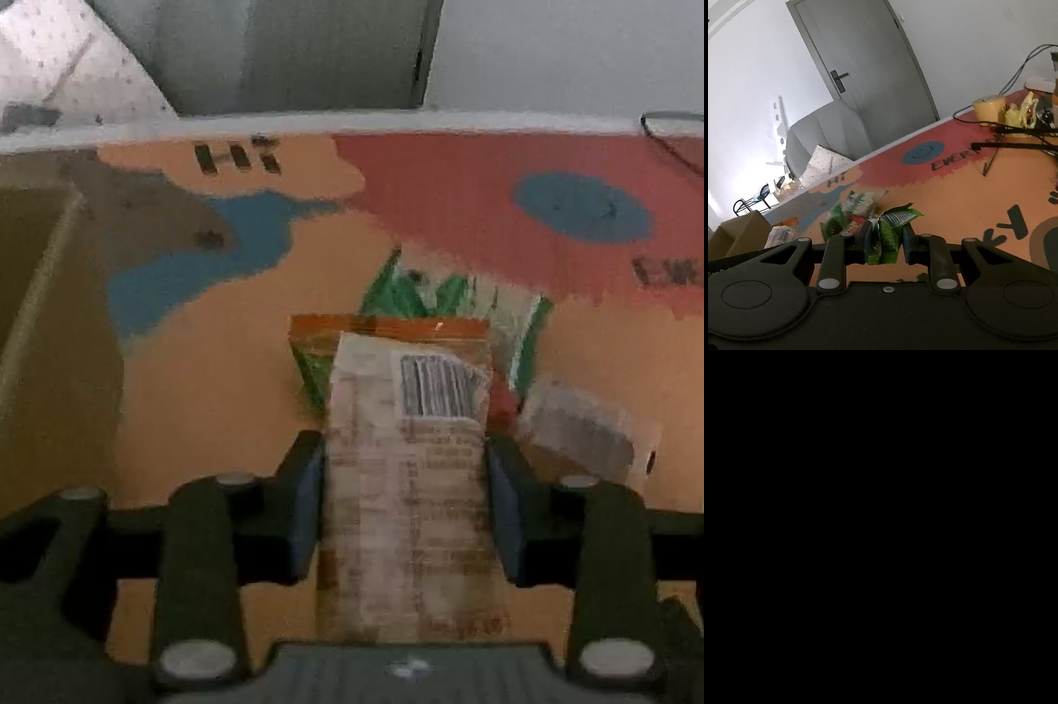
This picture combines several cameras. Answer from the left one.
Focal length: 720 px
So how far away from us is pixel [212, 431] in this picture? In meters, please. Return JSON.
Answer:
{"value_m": 0.267}
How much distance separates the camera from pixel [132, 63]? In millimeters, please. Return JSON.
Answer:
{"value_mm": 864}
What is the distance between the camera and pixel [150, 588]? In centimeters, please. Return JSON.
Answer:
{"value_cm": 21.4}
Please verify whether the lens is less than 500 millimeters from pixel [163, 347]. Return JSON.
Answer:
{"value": true}
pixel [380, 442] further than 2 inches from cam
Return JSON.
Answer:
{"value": true}
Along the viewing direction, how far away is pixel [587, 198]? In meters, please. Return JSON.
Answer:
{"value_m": 0.441}
